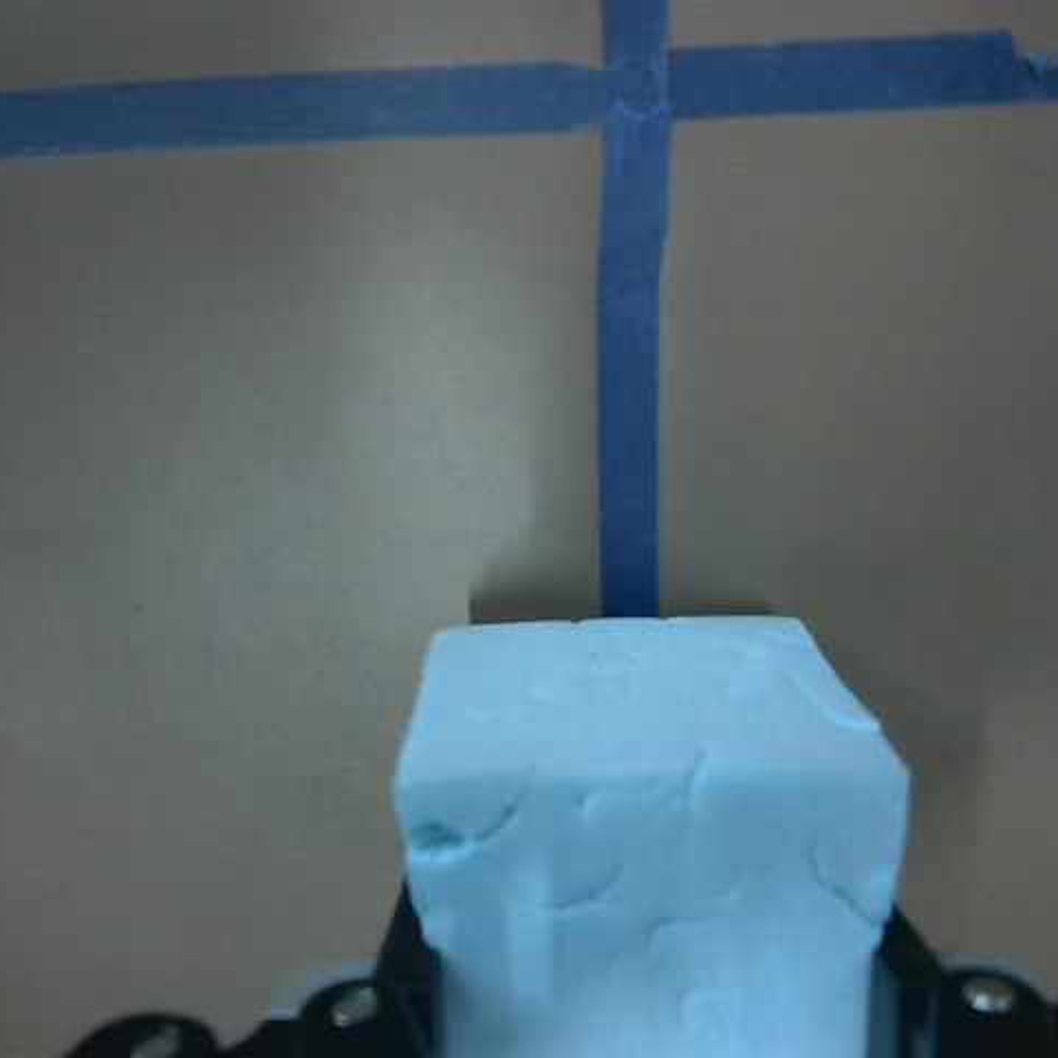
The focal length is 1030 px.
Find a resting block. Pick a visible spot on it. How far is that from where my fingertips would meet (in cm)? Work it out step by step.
Where the fingertips would meet: pixel (633, 898), depth: about 16.0 cm
Resting block: pixel (653, 810), depth: about 11.5 cm
Forward = object depth - fingertip depth = 11.5 - 16.0 = -4.5 cm
Right of the fingertips: about -0.1 cm
Down from the fingertips: about -2.6 cm
Straight-line distance = sqrt(forward^2 + right^2 + down^2) = sqrt((-4.5)^2 + (-0.1)^2 + (-2.6)^2) = 5.2 cm
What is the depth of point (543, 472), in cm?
17.3
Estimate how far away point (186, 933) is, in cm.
20.9
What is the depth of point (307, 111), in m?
0.160
